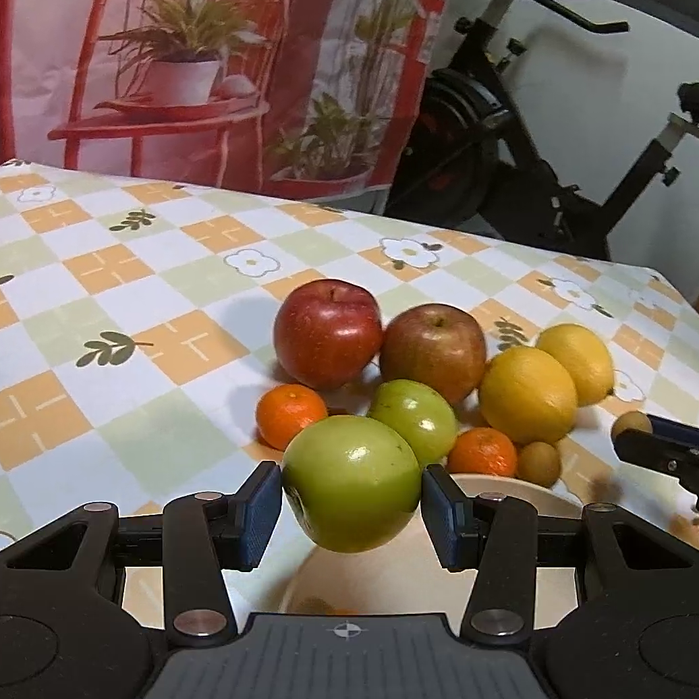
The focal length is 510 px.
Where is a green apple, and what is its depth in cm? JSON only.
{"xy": [352, 478], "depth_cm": 13.9}
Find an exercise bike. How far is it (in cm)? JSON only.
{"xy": [453, 177], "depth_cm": 137.2}
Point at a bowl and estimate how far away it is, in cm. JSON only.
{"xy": [401, 576], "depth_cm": 21.1}
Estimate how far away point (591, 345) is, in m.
0.315
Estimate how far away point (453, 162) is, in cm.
135.0
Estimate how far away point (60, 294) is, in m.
0.315
